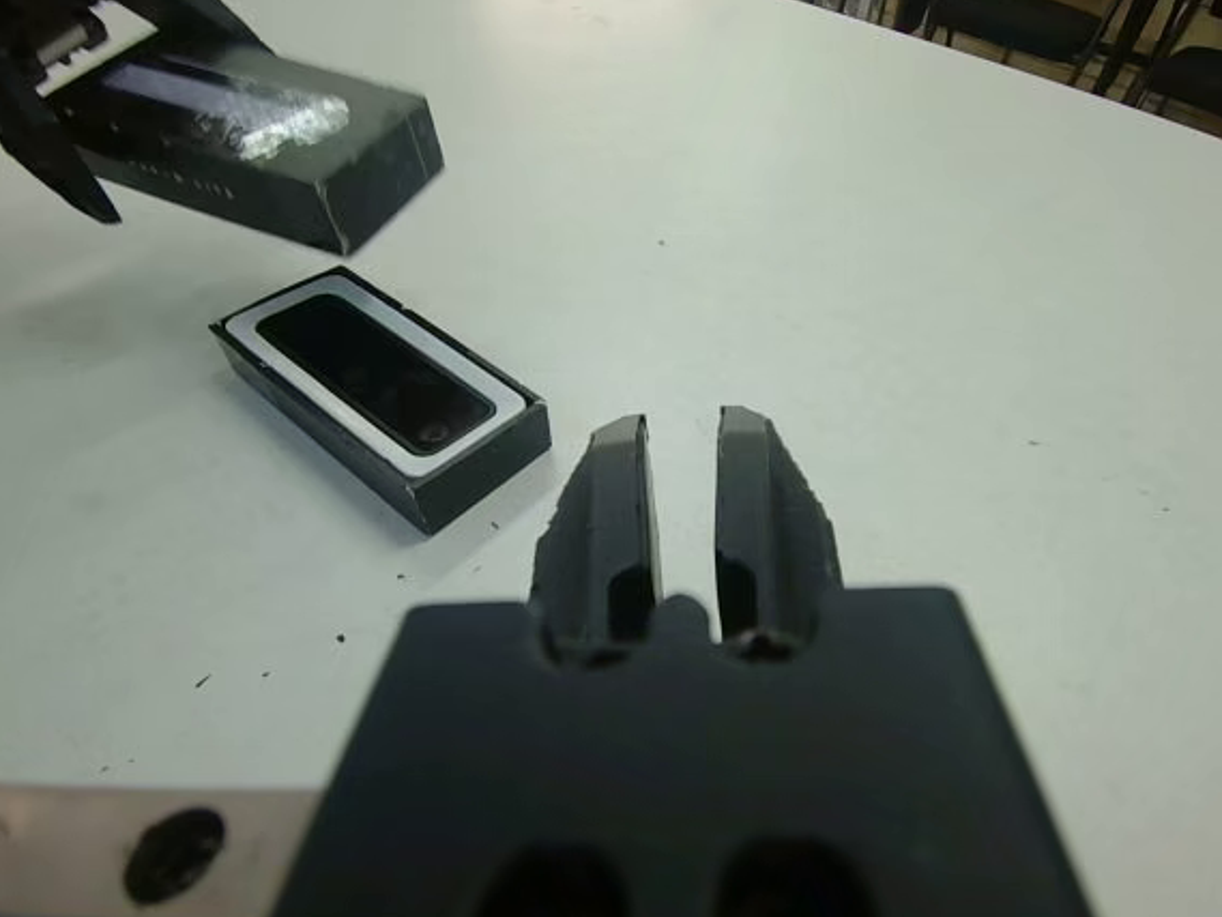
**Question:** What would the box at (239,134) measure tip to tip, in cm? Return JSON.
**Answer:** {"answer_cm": 12.1}

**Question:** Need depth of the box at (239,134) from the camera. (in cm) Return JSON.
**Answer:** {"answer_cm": 19.5}

